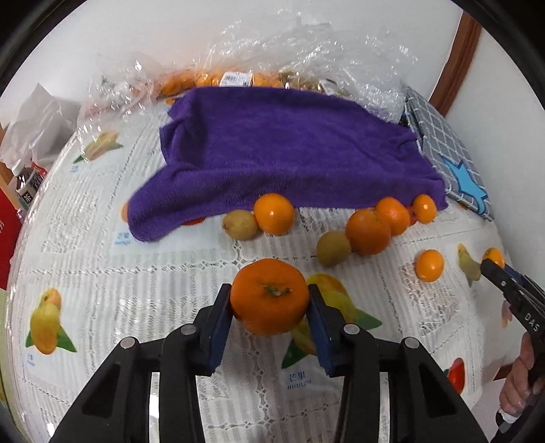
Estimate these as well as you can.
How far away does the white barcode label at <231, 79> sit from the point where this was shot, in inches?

12 in.

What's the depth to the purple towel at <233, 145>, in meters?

0.22 m.

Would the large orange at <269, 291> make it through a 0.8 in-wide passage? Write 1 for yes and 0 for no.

0

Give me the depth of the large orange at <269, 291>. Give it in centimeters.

10 cm.

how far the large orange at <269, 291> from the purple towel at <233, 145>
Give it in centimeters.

18 cm.

